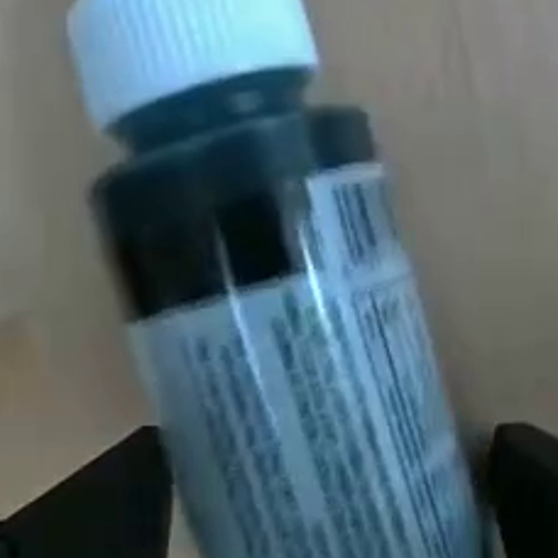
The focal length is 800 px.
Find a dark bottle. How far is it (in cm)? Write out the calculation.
Position in the image: (282, 341)
Edge pixels: (142, 378), (417, 297)
Apparent size = √((417 − 142)² + (378 − 297)²) = 287 px
Real size ≈ 3.3 cm
Depth = focal length × real size ÷ apparent size = 800 × 3.3 ÷ 287 = 9.2 cm
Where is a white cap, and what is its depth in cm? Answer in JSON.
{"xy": [189, 20], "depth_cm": 8.6}
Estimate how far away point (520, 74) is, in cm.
10.3
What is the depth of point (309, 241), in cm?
8.5
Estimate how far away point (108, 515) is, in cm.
7.9
